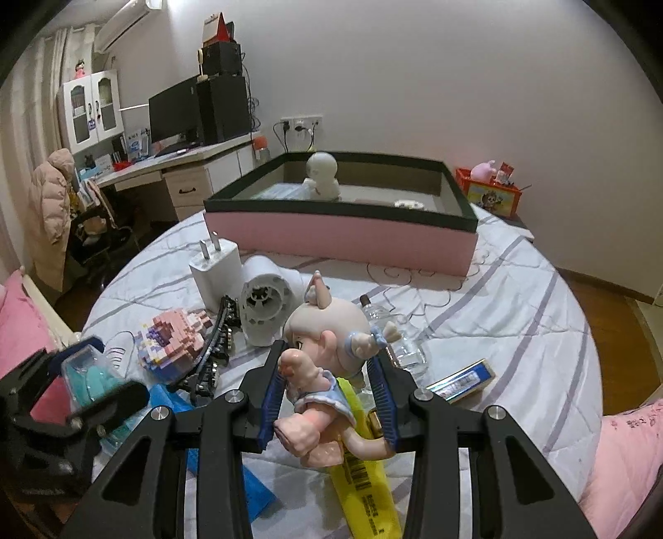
Tell me which of the surface at (417, 319) and the surface at (419, 412) is more distant from the lens. Format: JSON -> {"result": "surface at (417, 319)"}
Tell me which of the surface at (279, 92) and the surface at (214, 386) is more distant from the lens. Format: JSON -> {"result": "surface at (279, 92)"}
Tell me which of the surface at (298, 65) and the surface at (286, 105) is more distant from the lens. Format: JSON -> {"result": "surface at (286, 105)"}
